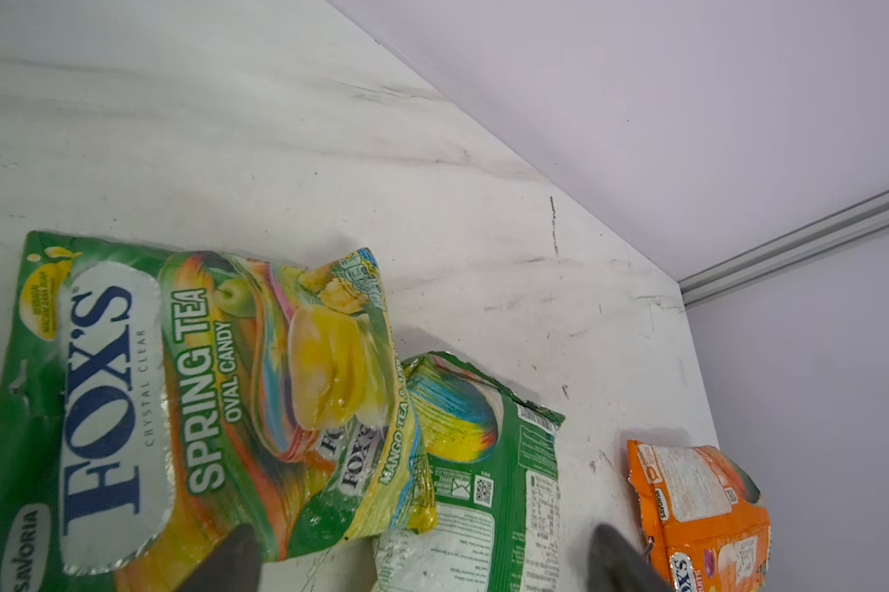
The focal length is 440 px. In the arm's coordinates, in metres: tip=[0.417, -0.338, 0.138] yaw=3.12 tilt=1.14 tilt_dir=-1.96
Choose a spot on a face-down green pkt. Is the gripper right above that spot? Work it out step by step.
Face-down green pkt: pixel (464, 559)
Where the gripper would land: (241, 570)
Offset right in the picture ≈ 0.086 m
Offset up in the picture ≈ 0.004 m
Picture right, in the arm's axes = (cos(yaw), sin(yaw)) = (cos(3.12), sin(3.12)) = (-1.000, 0.022)
Picture up, in the arm's axes = (-sin(yaw), cos(yaw)) = (-0.022, -1.000)
Move = offset right × picture right + offset up × picture up = 0.086 × (-1.000, 0.022) + 0.004 × (-0.022, -1.000) = (-0.086, -0.002) m
Goal = tip + move = (0.417, -0.338) + (-0.086, -0.002) = (0.331, -0.340) m
Distance to move = √((-0.086)² + (-0.002)²) = 0.086 m
Lined up (within 0.02 m)? 0.086 ≥ 0.02, so no
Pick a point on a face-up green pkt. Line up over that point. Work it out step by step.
Face-up green pkt: pixel (141, 433)
Where the gripper would land: (241, 570)
Offset right in the picture ≈ -0.050 m
Offset up in the picture ≈ 0.035 m
Picture right, in the arm's axes = (cos(yaw), sin(yaw)) = (cos(3.12), sin(3.12)) = (-1.000, 0.022)
Picture up, in the arm's axes = (-sin(yaw), cos(yaw)) = (-0.022, -1.000)
Move = offset right × picture right + offset up × picture up = -0.050 × (-1.000, 0.022) + 0.035 × (-0.022, -1.000) = (0.049, -0.036) m
Goal = tip + move = (0.417, -0.338) + (0.049, -0.036) = (0.466, -0.374) m
Distance to move = √(0.049² + (-0.036)²) = 0.061 m
Lined up before the move (within 0.02 m)? 0.061 ≥ 0.02, so no
